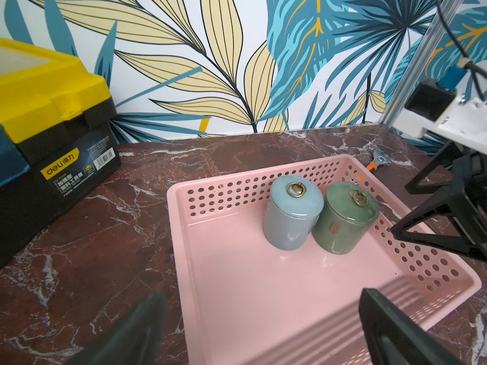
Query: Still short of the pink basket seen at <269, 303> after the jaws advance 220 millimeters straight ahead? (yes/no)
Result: no
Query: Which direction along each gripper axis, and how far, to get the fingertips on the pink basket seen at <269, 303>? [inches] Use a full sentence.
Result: In gripper coordinates, the offset from the fingertips to the pink basket seen at <269, 303> is 0.4 inches to the right, 6.7 inches down and 4.4 inches forward.
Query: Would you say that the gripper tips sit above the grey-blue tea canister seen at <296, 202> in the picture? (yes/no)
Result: No.
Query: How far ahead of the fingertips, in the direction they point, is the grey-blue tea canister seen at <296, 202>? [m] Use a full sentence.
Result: Measured along the approach axis, the fingertips are short of the grey-blue tea canister seen at <296, 202> by 0.175 meters.
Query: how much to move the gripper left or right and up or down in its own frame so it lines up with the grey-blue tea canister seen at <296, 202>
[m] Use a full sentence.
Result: Aligning the claw with the grey-blue tea canister seen at <296, 202> in the end effector's frame takes 0.047 meters to the right and 0.062 meters down.
